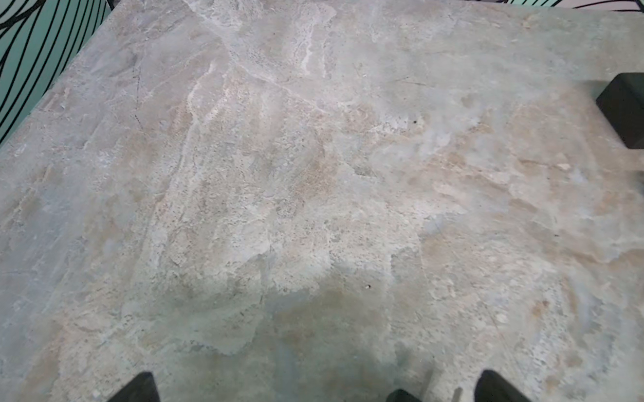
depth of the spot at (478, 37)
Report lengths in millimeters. about 312 millimeters
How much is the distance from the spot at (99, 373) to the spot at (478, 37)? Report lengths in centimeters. about 37.2 centimeters
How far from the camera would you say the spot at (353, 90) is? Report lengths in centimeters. about 26.6 centimeters
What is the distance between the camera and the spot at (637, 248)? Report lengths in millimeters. about 198 millimeters
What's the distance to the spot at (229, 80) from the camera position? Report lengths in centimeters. about 26.8 centimeters
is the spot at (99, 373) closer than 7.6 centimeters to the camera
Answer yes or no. no
